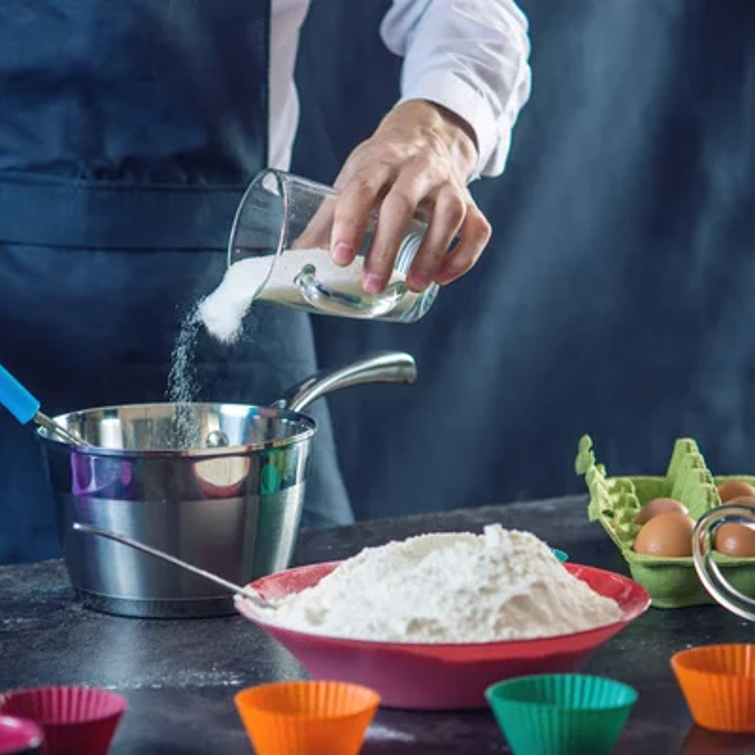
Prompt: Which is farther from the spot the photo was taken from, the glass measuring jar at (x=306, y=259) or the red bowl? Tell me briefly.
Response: Probably the glass measuring jar.

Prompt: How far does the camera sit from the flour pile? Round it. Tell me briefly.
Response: Maybe 1.3m.

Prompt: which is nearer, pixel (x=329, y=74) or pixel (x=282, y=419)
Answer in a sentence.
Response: Pixel (x=282, y=419) is closer to the camera.

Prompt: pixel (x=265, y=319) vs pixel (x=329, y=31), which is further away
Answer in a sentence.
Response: It would be pixel (x=329, y=31).

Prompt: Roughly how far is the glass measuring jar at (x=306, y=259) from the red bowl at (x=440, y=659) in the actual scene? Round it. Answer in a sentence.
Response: I'd say 0.4m.

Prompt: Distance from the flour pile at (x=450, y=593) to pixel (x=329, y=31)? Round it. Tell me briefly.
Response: About 1.1m, straight-line.

